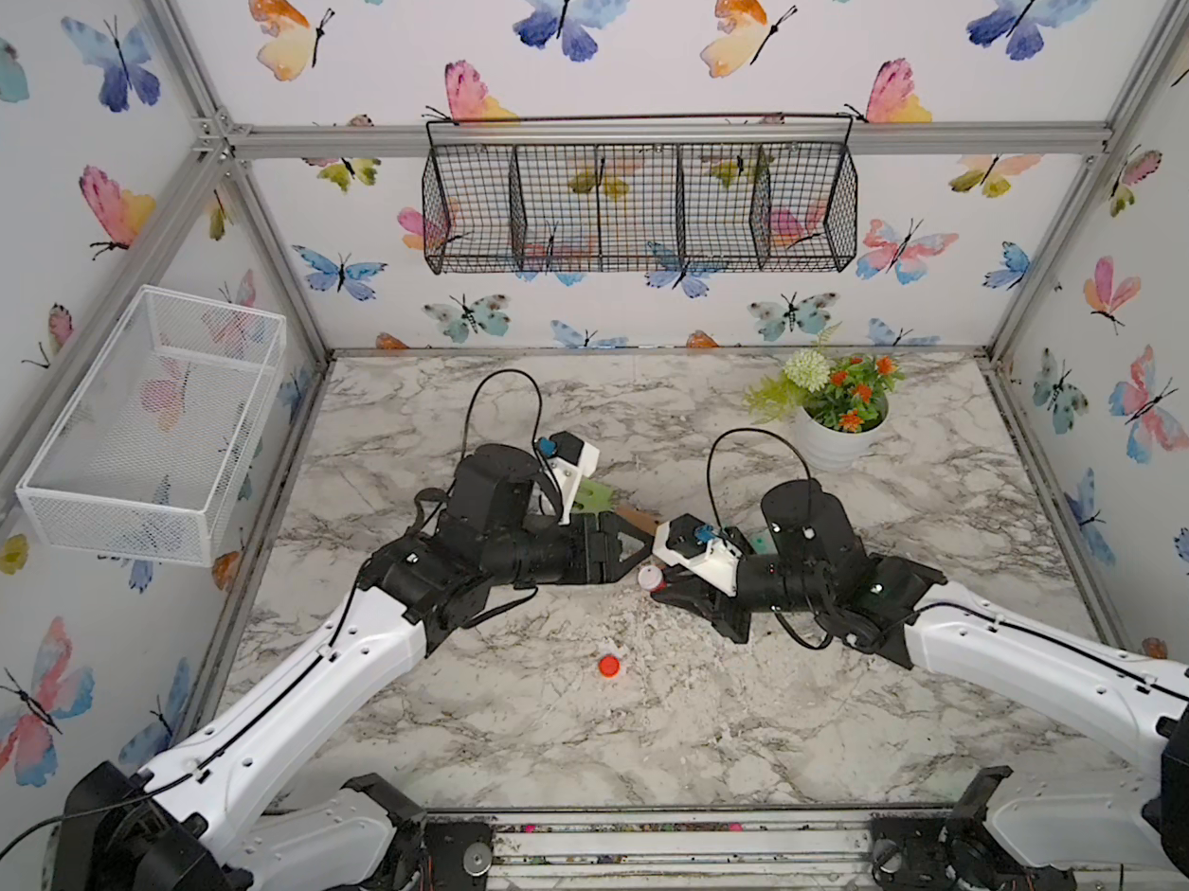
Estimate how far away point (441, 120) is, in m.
0.951
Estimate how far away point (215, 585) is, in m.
0.986
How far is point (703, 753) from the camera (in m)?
0.826
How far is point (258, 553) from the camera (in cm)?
104.7
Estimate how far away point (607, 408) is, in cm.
116.1
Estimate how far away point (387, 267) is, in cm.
114.5
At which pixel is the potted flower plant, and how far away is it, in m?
(836, 403), 0.997 m
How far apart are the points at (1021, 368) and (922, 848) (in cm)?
81.6
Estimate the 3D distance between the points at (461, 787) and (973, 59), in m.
1.065
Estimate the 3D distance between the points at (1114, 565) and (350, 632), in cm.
100.7
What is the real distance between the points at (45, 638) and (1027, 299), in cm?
137.3
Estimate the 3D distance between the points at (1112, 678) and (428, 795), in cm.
68.0
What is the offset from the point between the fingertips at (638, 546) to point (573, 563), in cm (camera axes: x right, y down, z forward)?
-6.1, 0.1, -8.3
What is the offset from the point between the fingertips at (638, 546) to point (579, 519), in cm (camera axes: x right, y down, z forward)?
-5.6, -4.1, -8.7
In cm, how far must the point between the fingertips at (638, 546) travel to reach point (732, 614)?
11.9
